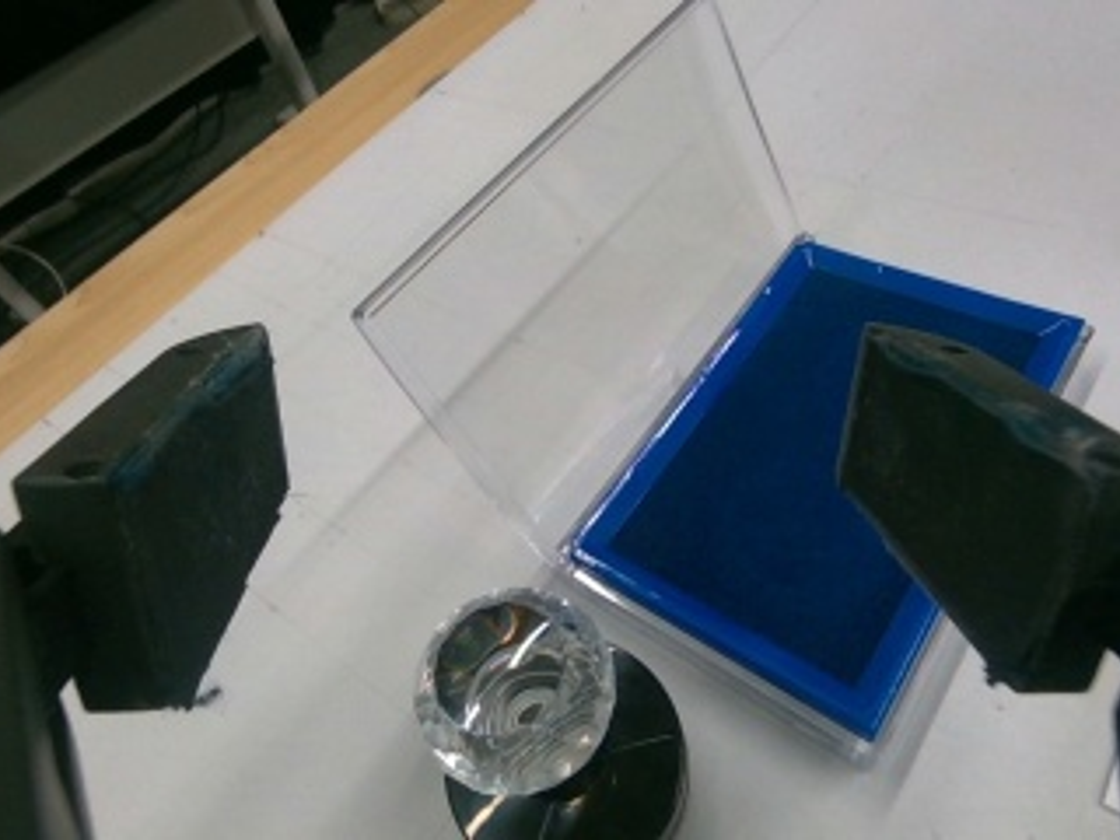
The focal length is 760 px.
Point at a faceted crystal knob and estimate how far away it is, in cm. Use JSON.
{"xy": [516, 684], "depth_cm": 12.5}
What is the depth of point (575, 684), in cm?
12.4
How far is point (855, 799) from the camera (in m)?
0.164
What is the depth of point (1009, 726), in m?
0.166
